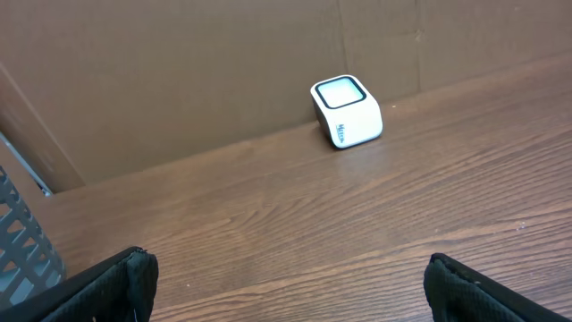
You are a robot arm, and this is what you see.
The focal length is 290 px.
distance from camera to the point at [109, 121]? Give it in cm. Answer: 62 centimetres
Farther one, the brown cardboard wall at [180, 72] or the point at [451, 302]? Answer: the brown cardboard wall at [180, 72]
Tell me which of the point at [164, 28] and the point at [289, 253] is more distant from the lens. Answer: the point at [164, 28]
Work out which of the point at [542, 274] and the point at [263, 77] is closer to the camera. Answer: the point at [542, 274]
